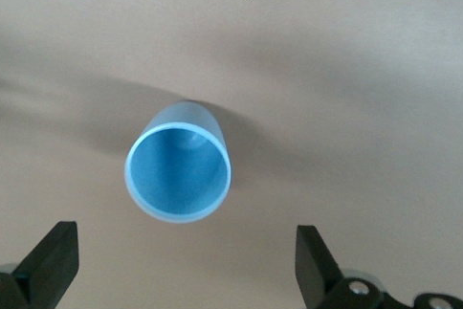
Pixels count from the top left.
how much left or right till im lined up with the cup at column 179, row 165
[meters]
0.019 m to the left

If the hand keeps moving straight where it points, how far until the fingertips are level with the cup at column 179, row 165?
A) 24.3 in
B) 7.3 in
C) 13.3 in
B) 7.3 in

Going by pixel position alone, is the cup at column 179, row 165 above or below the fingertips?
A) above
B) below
A) above

